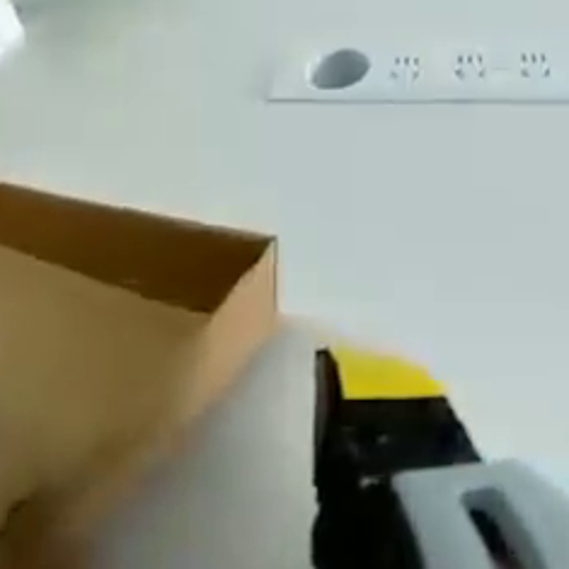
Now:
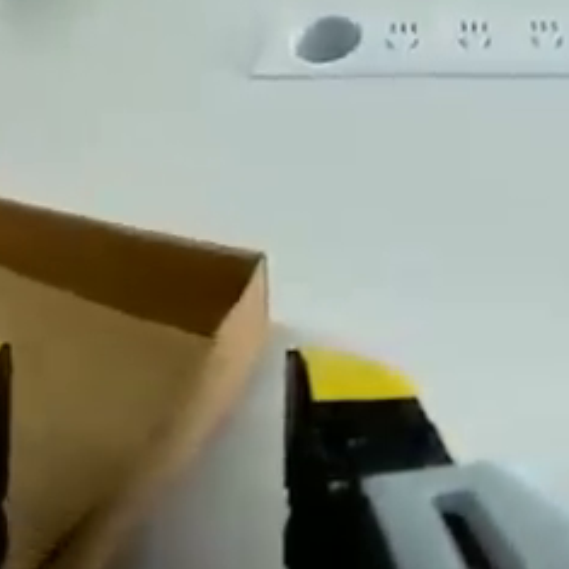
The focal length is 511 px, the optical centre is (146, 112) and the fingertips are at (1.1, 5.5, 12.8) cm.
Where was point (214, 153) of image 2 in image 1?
[235, 160]
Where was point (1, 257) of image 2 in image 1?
[28, 246]
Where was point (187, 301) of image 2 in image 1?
[196, 282]
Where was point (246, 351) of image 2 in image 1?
[253, 330]
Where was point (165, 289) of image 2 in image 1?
[177, 271]
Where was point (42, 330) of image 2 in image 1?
[53, 312]
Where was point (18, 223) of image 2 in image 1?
[53, 215]
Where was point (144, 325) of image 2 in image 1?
[150, 304]
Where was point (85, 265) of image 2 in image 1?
[105, 250]
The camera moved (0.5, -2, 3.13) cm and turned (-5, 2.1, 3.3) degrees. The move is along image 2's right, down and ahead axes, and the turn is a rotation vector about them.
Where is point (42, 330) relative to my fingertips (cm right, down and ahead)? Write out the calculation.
Match in image 1: (53, 312)
Lens distortion: too large to triangulate
Depth by eye ~ 20.0 cm
Right of the camera ~ -4.4 cm
Down from the camera ~ 9.3 cm
From the fingertips = (right, down, depth) - fingertips = (-4.4, 9.3, 20.0) - (1.1, 5.5, 12.8) = (-5.5, 3.8, 7.2) cm
Would closing now pinch that exact spot? no
